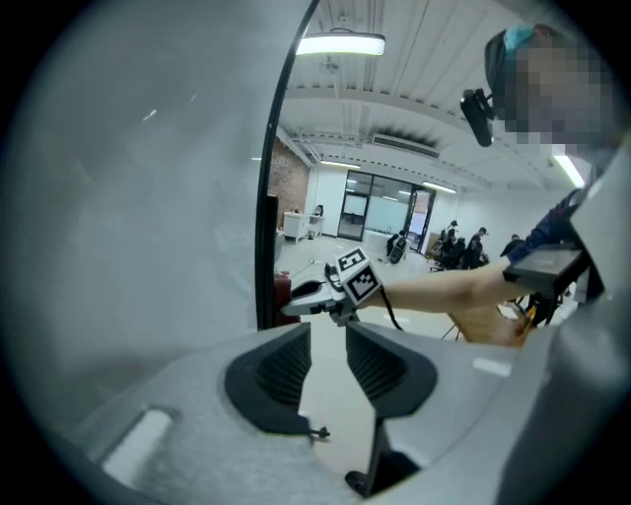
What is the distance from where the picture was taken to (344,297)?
0.253 meters

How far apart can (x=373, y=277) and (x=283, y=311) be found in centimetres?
17.0

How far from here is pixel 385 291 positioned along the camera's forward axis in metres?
0.302

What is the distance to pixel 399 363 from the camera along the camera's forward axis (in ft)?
0.167

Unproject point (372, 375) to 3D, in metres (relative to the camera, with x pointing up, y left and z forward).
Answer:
(-0.070, -0.028, 0.067)

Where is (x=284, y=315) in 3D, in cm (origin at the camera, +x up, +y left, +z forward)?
(-11.8, 7.0, 25.7)

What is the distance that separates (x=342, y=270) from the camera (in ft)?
0.850

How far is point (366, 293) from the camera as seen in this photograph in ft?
0.836

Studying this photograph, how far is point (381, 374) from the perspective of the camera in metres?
0.061

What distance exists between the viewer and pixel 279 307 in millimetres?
258

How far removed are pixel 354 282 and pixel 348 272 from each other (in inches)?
0.76

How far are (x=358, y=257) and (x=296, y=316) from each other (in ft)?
0.519

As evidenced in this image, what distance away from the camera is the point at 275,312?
0.259 meters

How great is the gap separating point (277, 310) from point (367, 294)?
16.7cm

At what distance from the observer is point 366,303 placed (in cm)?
30.9

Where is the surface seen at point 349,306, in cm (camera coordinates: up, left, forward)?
(-10.2, -5.0, 26.3)
